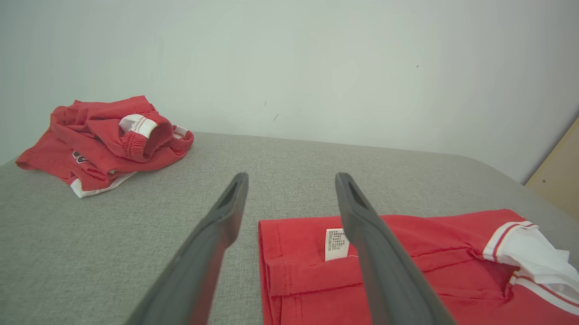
Query: How far off is the surface at (396,40) from whoever took this picture? Reply in plain English.
Result: From the viewpoint of this photo, the surface at (396,40) is 21.3in away.
Query: How far off is the surface at (248,147) from whoever took this picture? Reply in plain English.
Result: From the viewpoint of this photo, the surface at (248,147) is 15.8in away.
Query: How far off is the surface at (310,12) from whoever took this picture? Reply in plain English.
Result: From the viewpoint of this photo, the surface at (310,12) is 18.6in away.
Query: How far off is the surface at (505,204) from whoever took this picture? Reply in plain English.
Result: From the viewpoint of this photo, the surface at (505,204) is 15.6in away.
Query: How far off is the surface at (234,200) from whoever took this picture? Reply in plain English.
Result: From the viewpoint of this photo, the surface at (234,200) is 3.6in away.
Query: How far off is the surface at (316,236) from whoever took this picture? Reply in plain English.
Result: From the viewpoint of this photo, the surface at (316,236) is 9.1in away.
